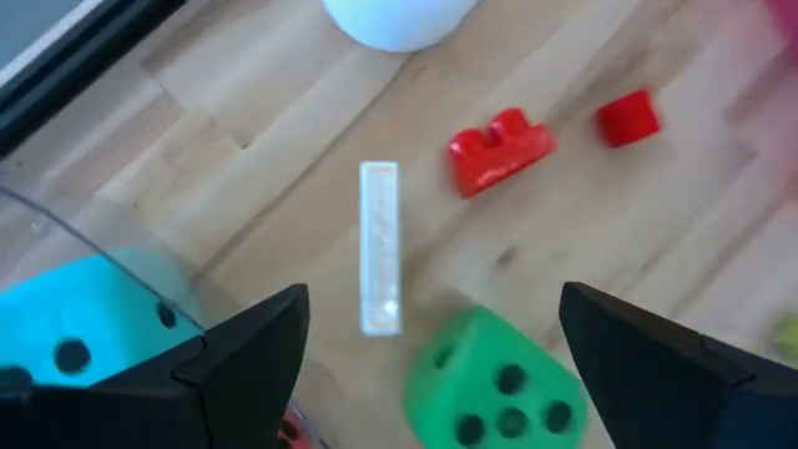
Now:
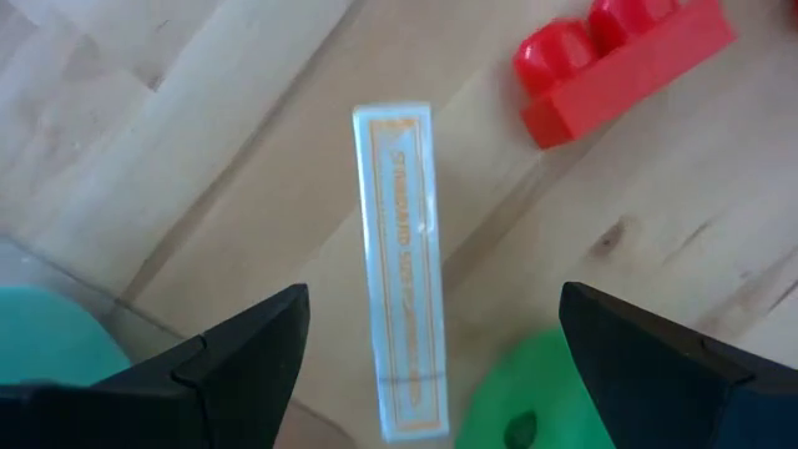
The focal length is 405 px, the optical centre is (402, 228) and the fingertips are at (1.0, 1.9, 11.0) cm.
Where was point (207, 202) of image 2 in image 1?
[264, 215]
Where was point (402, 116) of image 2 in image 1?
[385, 165]
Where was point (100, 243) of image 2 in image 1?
[195, 235]
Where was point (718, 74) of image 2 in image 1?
[564, 163]
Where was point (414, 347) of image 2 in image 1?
[383, 280]
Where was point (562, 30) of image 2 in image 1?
[471, 133]
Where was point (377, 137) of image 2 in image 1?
[372, 175]
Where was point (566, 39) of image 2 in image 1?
[472, 138]
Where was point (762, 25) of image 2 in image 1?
[582, 139]
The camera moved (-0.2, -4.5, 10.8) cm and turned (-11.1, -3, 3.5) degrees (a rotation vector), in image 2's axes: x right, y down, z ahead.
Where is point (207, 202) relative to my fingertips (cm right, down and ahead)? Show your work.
Same point in image 1: (264, 215)
Lens distortion: small
Without the rotation = (264, 215) rotated by (11.1, 3, -3.5) degrees = (281, 144)
Shift in x = 281 - 207 = 74 px
Pixels from centre = 281 - 402 = -121 px
Depth = (focal length * move right - pixels from centre * move ahead) / shift = (405 * (-0.2) - (-121) * 10.8) / 74 = (-81 - (-1306.8)) / 74 = 1225.8 / 74 = 16.6 cm
Right of the camera = (x - centre x) * depth / focal length = (207 - 402) * 16.6 / 405 = -8.0 cm
Down from the camera = (y - centre y) * depth / focal length = (202 - 228) * 16.6 / 405 = -1.1 cm
Offset = (right, down, depth) - fingertips = (-8.0, -1.1, 16.6) - (1.0, 1.9, 11.0) = (-9.0, -3.0, 5.6) cm
Would closing now pinch that exact spot? no
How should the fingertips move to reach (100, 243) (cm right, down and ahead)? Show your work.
Same point in image 1: (195, 235)
Lens distortion: small
Without the rotation = (195, 235) rotated by (11.1, 3, -3.5) degrees = (217, 169)
Shift in x = 217 - 100 = 117 px
Pixels from centre = 217 - 402 = -185 px
Depth = (focal length * move right - pixels from centre * move ahead) / shift = (405 * (-0.2) - (-185) * 10.8) / 117 = (-81 - (-1998)) / 117 = 1917 / 117 = 16.4 cm
Right of the camera ~ -12.4 cm
Down from the camera ~ 0.6 cm
Offset = (right, down, depth) - fingertips = (-12.4, 0.6, 16.4) - (1.0, 1.9, 11.0) = (-13.4, -1.3, 5.4) cm
Would closing now pinch that exact spot? no
